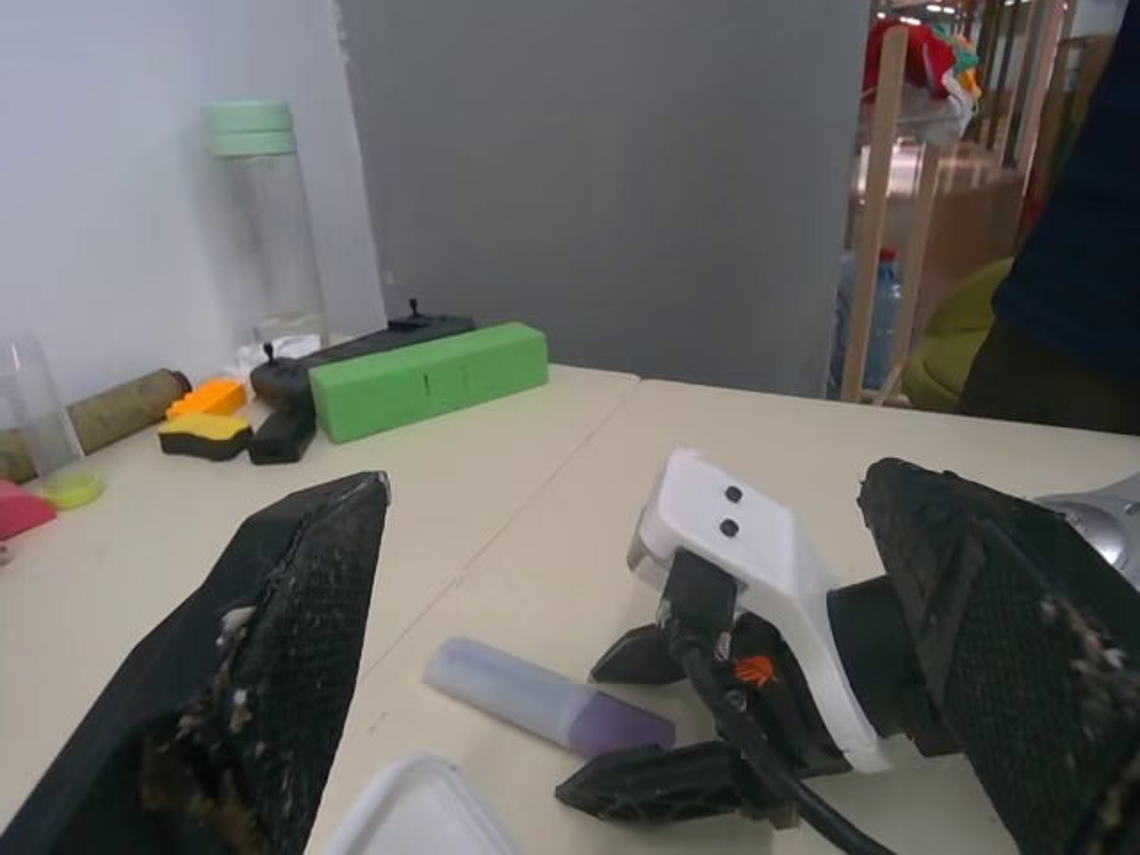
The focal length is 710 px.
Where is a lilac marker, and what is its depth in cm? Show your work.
Position in the image: (583, 720)
Edge pixels: (537, 734), (562, 676)
Apparent span = √((562 − 537)² + (734 − 676)²) = 63 px
Physical span ≈ 2.7 cm
Distance = focal length × physical span ÷ apparent span = 710 × 2.7 ÷ 63 = 30.4 cm
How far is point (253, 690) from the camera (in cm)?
6.2
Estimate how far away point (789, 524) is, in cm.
22.3
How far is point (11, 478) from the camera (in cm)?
49.7
